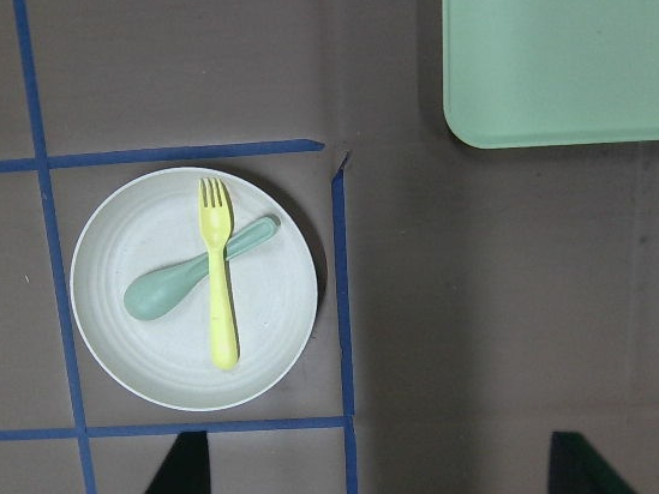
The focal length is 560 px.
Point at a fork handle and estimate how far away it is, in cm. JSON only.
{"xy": [223, 327], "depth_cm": 46.8}
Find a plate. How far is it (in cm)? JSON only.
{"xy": [143, 229], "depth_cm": 46.3}
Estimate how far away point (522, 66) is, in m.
0.432
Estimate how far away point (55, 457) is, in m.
0.503
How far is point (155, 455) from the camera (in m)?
0.501
